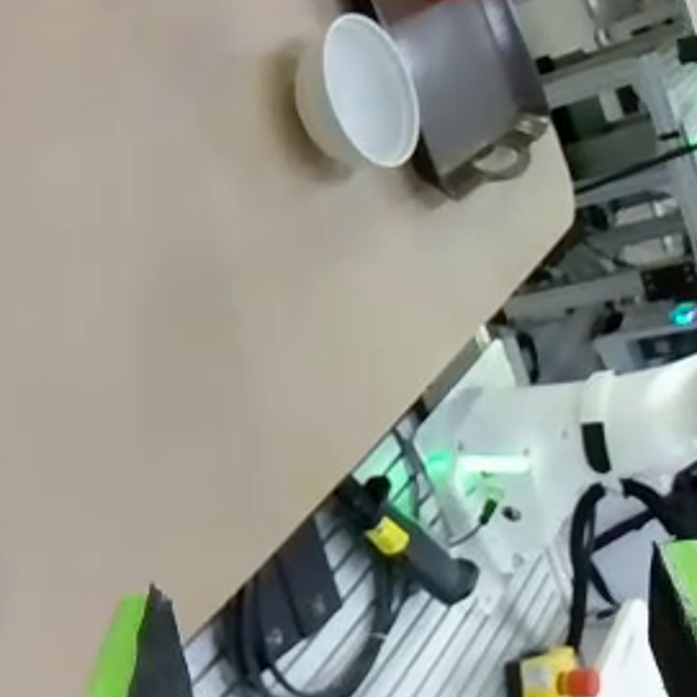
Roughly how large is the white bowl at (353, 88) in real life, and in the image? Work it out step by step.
Actual span ~ 11.5 cm
Opposite edges: (357, 16), (357, 165)
Span in pixels = 165 - 16 = 149 px
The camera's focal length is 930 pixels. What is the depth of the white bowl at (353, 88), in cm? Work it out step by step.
Depth = focal length * actual span / span in pixels = 930 * 11.5 / 149 = 71.8 cm
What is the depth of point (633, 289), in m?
3.020
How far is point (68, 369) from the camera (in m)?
0.509
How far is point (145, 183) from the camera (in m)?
0.595
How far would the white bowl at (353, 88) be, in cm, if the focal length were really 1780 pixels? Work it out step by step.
Depth = focal length * actual span / span in pixels = 1780 * 11.5 / 149 = 137.4 cm
